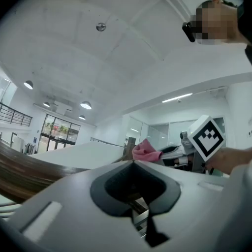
Estimate the distance from the camera to the cloth at (146, 151). Answer in feet. 0.6
Would you say the spot at (157, 142) sits under 4 ft away from the camera? Yes or no? no
How far does the spot at (109, 84) lie from the point of view of this shot? Answer in feet. 10.4
Which would the camera see as farther away: the spot at (99, 66) or the spot at (189, 86)? spot at (99, 66)
how far is it the spot at (114, 104) to the cloth at (146, 151)
Answer in feet. 11.0
What's the range from the camera to the spot at (114, 104)? Answer in feet. 10.9
I want to know how far the spot at (155, 88) is from the camera. Answer in feet. 4.9
Checking: how far is the spot at (120, 100) from my camera right now? Answer in feet. 9.7
